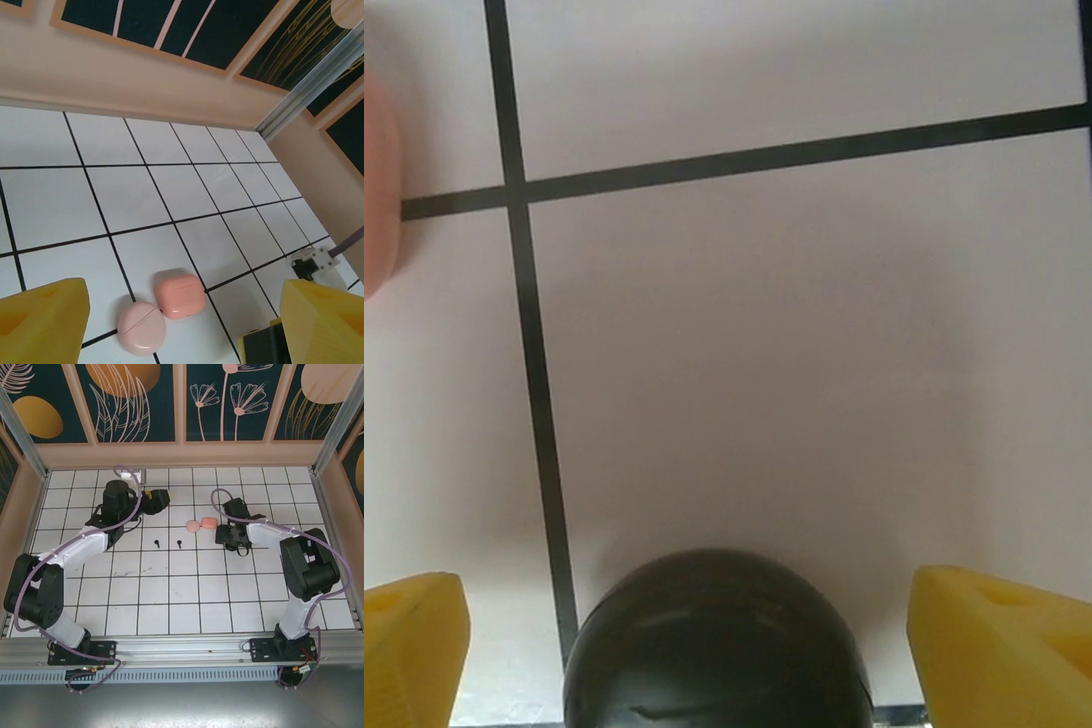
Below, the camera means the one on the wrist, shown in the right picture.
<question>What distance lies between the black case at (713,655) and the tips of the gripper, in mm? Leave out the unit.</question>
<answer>9</answer>
